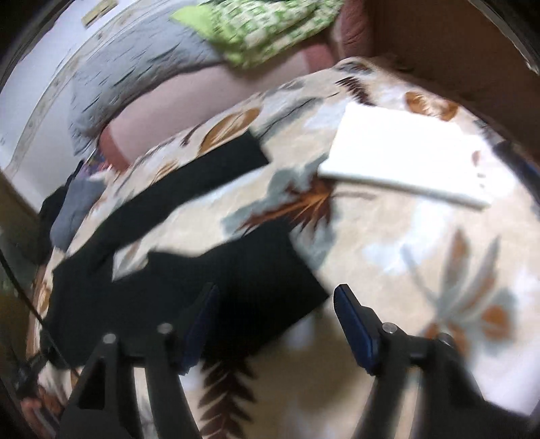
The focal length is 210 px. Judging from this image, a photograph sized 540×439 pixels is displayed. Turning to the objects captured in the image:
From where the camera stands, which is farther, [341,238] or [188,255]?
[188,255]

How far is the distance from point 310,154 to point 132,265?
288 mm

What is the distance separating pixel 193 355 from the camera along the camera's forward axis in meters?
0.071

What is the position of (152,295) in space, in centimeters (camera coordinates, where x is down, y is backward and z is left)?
(7.0, -19.5, 13.7)

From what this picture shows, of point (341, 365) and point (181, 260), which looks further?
point (181, 260)

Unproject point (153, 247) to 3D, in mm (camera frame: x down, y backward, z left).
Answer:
(19, -247, 166)

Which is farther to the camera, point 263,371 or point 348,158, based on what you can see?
point 348,158

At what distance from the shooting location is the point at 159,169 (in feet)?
1.230

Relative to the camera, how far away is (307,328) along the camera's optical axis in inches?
5.63

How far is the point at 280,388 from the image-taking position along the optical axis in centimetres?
12.2

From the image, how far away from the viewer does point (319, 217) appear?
0.645 ft

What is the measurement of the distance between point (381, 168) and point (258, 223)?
5.69 inches

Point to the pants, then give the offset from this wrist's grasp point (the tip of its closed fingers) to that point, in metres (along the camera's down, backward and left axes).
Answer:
[208, 277], offset (0.006, -0.059, 0.065)

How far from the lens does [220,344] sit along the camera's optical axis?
0.152 metres

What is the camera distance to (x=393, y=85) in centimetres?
30.8

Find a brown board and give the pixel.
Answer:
(449, 44)

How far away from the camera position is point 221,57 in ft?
1.275

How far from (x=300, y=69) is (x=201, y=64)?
281mm

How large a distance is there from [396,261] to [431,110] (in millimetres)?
302
